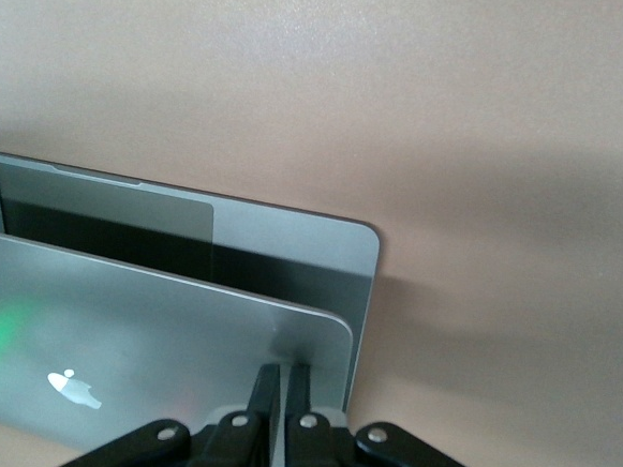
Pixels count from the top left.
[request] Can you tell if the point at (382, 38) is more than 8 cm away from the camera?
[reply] Yes
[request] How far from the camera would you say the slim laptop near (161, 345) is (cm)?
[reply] 17.7 cm
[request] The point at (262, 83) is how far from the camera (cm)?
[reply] 19.1 cm
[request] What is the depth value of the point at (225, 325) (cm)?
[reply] 16.6 cm
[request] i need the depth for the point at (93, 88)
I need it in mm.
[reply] 212 mm
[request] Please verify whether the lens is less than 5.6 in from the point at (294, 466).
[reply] Yes
